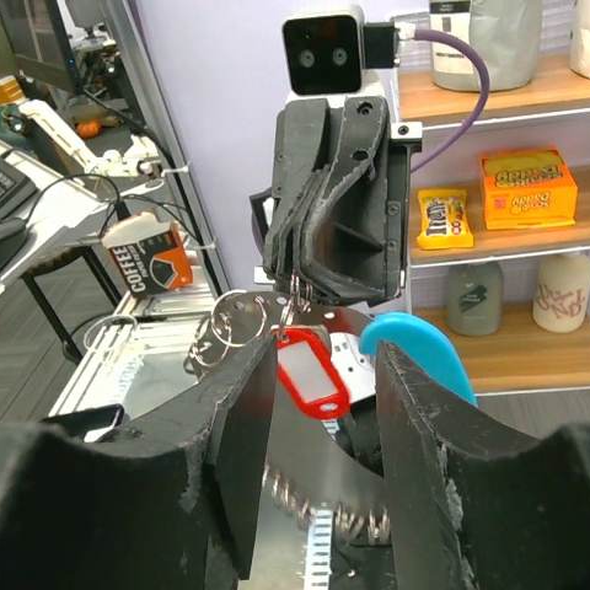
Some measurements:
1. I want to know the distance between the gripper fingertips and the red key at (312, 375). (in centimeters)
3.8 cm
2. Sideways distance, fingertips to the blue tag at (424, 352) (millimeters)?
39 mm right
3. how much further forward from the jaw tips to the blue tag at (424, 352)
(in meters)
0.022 m
